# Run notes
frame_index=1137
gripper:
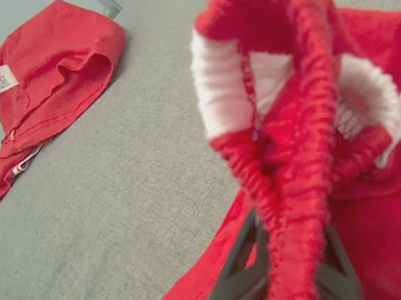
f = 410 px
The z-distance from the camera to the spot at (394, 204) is 12.1 cm.
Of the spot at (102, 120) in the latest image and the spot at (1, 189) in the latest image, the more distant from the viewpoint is the spot at (1, 189) in the latest image.
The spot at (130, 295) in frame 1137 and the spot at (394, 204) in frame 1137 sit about 15.6 cm from each other.
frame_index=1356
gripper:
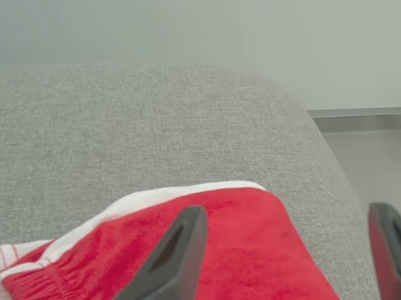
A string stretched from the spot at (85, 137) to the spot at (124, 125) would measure 2.7 cm.
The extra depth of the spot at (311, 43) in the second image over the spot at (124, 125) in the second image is 39.1 cm.
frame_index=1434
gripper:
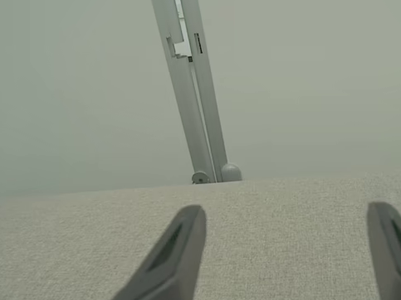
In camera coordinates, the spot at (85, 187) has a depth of 93.0 cm.
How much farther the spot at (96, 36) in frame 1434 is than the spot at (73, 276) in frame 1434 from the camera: 40.0 cm.
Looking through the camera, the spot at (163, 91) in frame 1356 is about 33.8 cm away.
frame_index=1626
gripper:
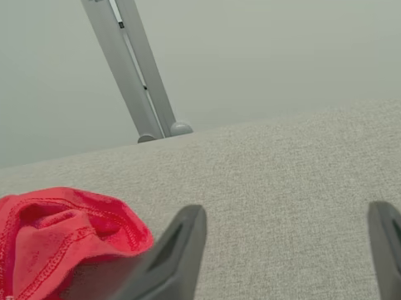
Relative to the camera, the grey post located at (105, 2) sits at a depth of 67.8 cm.
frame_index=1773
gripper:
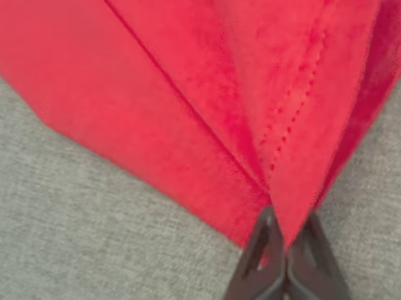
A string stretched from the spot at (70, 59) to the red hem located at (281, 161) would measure 8.0 cm.
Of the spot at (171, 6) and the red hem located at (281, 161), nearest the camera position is the red hem located at (281, 161).
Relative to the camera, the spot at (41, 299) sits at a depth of 12.5 cm.
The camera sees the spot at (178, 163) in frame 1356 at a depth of 27.3 cm.
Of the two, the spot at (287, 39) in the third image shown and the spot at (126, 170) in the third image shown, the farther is the spot at (126, 170) in the third image shown.
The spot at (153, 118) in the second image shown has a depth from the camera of 30.9 cm.
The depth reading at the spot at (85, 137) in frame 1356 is 28.7 cm.
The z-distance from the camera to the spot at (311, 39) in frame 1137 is 8.3 cm.
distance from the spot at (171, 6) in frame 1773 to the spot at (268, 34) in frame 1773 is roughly 3.6 cm
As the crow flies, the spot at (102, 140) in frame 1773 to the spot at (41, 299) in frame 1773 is 5.0 cm.
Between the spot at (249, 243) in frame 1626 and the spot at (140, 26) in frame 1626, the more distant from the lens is the spot at (140, 26) in frame 1626.
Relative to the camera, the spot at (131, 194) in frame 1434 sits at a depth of 53.9 cm.
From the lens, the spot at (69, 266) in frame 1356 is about 16.2 cm away.
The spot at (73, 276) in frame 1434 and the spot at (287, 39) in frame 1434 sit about 52.9 cm from each other.
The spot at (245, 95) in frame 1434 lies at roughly 78.0 cm from the camera.
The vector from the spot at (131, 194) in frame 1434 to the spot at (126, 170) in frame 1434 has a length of 36.1 cm.
